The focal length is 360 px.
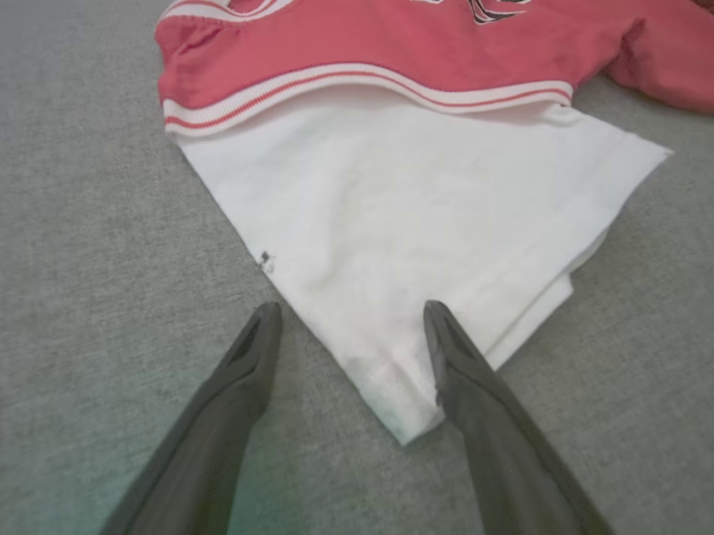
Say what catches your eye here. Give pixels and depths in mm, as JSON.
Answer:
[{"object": "grey woven-fabric sofa seat", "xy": [23, 223], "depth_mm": 107}]

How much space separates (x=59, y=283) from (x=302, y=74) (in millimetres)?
105

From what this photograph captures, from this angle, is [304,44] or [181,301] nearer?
[181,301]

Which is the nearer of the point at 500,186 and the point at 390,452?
the point at 390,452

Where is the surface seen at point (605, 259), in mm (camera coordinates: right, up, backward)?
(90, 3, -132)

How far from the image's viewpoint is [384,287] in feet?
0.351

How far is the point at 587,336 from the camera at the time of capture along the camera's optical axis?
0.116 meters

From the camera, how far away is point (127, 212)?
113 millimetres

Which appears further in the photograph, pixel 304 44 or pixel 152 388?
pixel 304 44

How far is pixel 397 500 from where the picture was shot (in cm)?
8.5

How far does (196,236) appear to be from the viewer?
0.365 feet

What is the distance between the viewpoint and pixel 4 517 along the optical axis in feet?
0.232

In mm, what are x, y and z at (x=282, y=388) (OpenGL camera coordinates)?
(-19, -30, -89)

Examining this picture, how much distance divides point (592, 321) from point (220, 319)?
11.7 centimetres

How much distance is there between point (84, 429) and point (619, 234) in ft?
0.595

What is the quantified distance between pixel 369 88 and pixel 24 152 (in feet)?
0.407

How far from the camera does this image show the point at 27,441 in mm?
79

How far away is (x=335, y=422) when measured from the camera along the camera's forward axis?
3.44 inches
